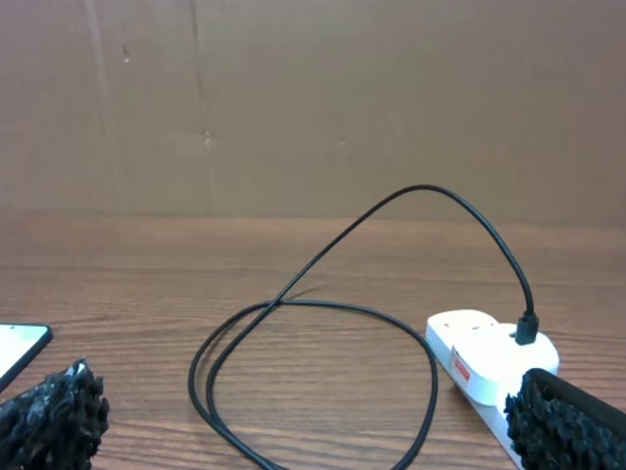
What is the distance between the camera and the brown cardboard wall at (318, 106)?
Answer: approximately 56.9 centimeters
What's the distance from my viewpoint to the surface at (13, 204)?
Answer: approximately 65.5 centimeters
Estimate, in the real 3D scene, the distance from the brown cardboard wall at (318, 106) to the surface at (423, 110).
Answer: approximately 13.9 centimeters
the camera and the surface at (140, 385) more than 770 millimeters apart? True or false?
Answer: false
